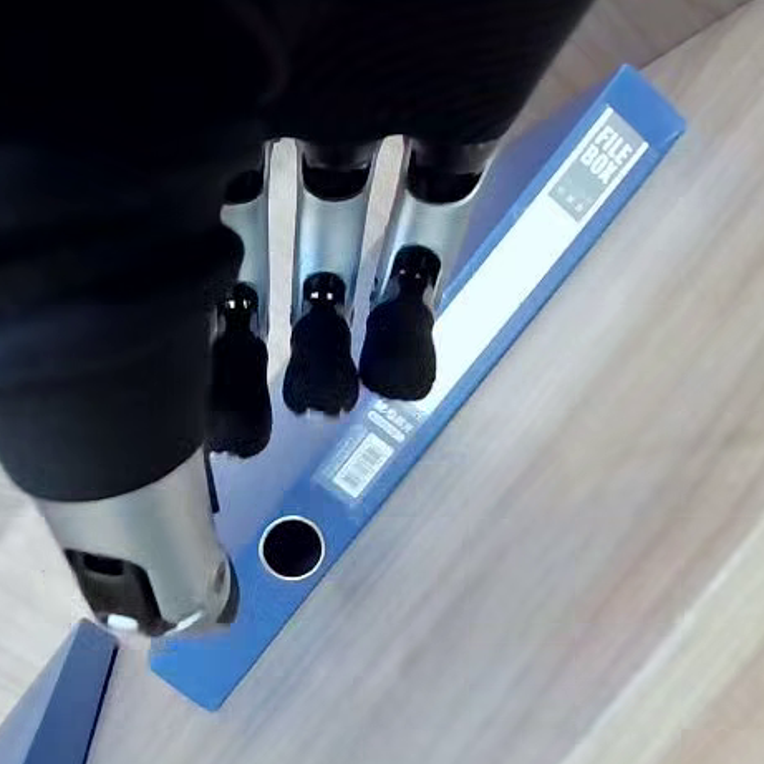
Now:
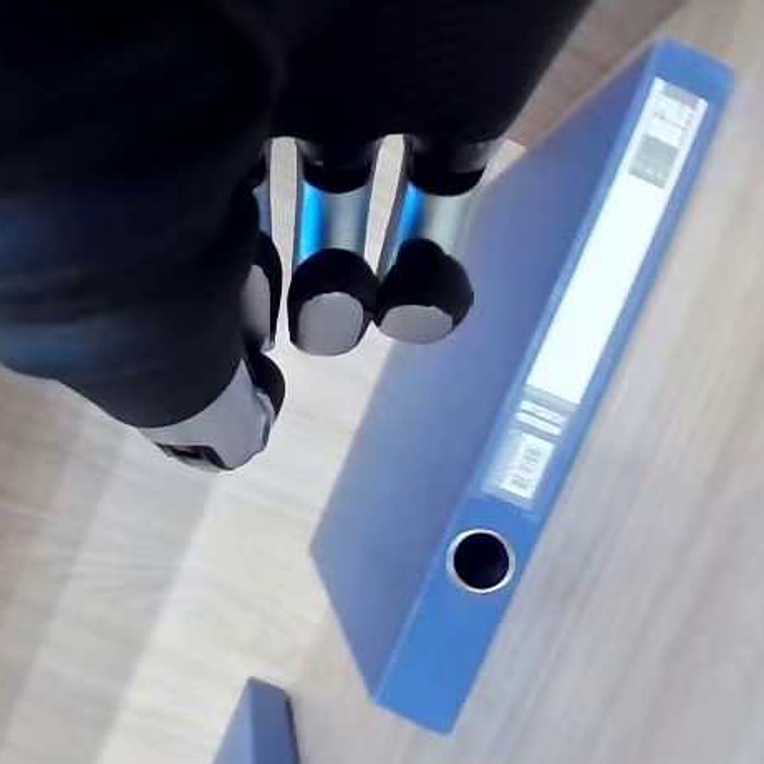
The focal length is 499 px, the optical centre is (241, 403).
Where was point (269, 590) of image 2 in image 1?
hidden
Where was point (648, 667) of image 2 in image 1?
[390, 676]
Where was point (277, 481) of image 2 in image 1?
hidden
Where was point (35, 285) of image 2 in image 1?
on the gripper
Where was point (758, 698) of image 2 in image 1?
[469, 733]
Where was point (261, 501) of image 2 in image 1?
hidden
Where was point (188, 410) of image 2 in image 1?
on the gripper
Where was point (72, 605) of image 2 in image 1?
out of view
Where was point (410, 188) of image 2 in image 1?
on the gripper
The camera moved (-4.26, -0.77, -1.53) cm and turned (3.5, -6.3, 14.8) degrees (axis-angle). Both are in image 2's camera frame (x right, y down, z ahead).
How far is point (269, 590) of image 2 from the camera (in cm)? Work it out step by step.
Same point in image 1: hidden, so can't triangulate
Depth ≈ 42.3 cm
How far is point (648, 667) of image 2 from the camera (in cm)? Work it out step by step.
Same point in image 1: (390, 676)
Lens distortion: small
Without the rotation = (390, 676) rotated by (-3.5, 6.3, -14.8) degrees = (534, 672)
Parallax in x = 534 - 648 = -114 px
Pixels from centre = 534 - 241 = 293 px
Depth = (focal length × move right - pixels from centre × move ahead) / parallax = (499 × (-4.26) - 293 × (-1.53)) / (-114) = (-2125.74 - (-448.29)) / (-114) = -1677.45 / (-114) = 14.7 cm
